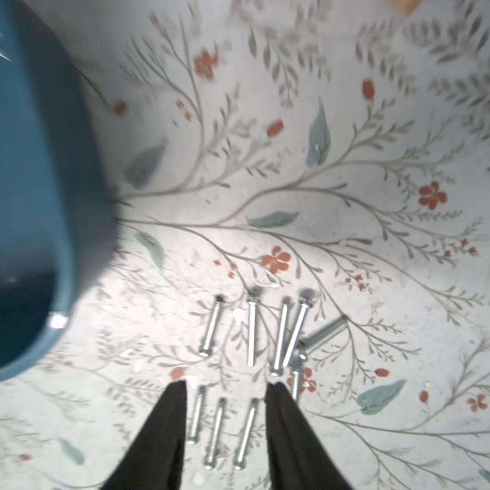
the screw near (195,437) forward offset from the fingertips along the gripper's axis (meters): 0.05
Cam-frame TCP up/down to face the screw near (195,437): down
